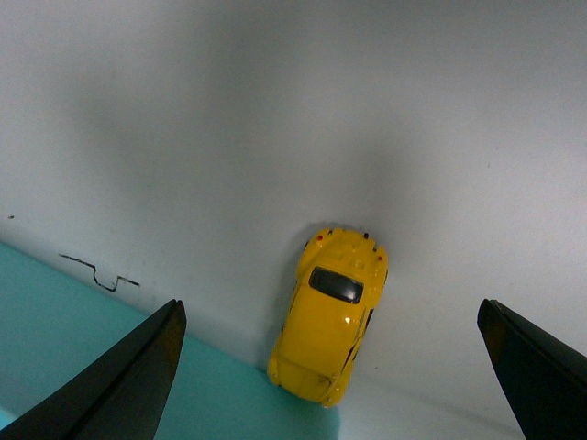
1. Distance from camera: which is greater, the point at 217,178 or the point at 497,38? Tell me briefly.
Farther: the point at 217,178
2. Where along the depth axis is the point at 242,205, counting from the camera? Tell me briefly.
Maybe 0.212 m.
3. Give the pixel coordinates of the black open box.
This image doesn't seem to have a black open box in it.
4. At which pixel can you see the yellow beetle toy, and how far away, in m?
332,314, 0.168 m
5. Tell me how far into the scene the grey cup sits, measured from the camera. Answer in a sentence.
I can't spot any grey cup.
